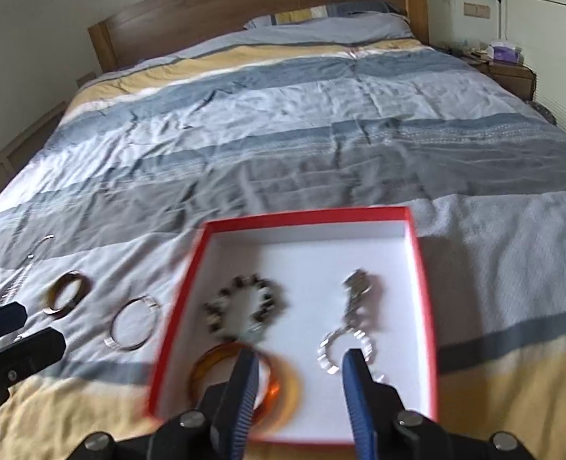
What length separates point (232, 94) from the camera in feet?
2.84

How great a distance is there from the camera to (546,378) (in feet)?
0.55

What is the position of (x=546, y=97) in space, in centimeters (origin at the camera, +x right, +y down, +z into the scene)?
(124.7, -70.4, 109.0)

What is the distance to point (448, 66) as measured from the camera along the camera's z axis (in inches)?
31.20

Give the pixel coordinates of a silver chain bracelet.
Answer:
(347,335)

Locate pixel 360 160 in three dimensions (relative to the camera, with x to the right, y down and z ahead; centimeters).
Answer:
(11.0, -10.2, 45.0)

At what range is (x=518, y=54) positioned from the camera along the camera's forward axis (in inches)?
46.94

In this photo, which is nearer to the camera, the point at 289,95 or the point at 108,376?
the point at 108,376

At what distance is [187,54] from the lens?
1302mm

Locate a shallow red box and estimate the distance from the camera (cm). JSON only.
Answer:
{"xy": [421, 288], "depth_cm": 23.1}

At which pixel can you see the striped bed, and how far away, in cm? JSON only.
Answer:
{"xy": [357, 139], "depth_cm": 50.1}

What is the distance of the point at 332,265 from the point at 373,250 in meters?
0.04

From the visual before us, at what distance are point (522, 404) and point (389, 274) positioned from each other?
165 millimetres

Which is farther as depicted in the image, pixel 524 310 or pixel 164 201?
pixel 164 201

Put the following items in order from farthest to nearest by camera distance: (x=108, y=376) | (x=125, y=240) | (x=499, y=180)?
(x=125, y=240), (x=499, y=180), (x=108, y=376)

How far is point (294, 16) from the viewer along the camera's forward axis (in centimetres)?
136.8

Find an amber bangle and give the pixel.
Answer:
[271, 395]

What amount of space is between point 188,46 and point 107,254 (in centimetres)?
158.0

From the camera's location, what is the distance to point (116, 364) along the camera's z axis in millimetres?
269

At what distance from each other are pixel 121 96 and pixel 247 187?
3.778ft

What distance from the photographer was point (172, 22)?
4.778ft
